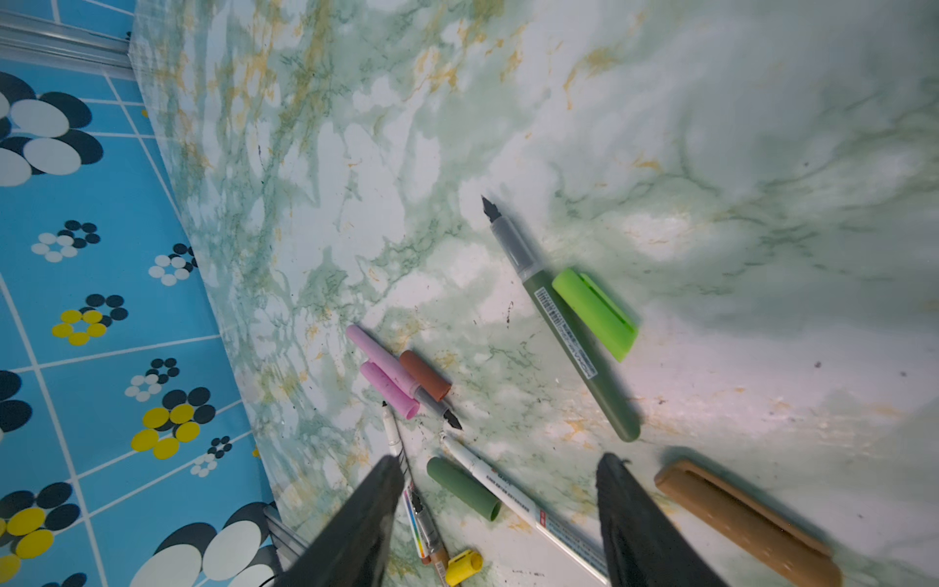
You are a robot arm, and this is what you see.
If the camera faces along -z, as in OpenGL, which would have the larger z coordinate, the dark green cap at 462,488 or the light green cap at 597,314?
the light green cap

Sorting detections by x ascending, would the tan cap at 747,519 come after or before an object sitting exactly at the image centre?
after

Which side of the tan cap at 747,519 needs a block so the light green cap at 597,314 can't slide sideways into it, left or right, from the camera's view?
left

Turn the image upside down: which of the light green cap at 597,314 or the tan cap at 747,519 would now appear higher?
the tan cap

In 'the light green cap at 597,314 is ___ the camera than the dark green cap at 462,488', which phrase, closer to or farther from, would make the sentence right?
closer to

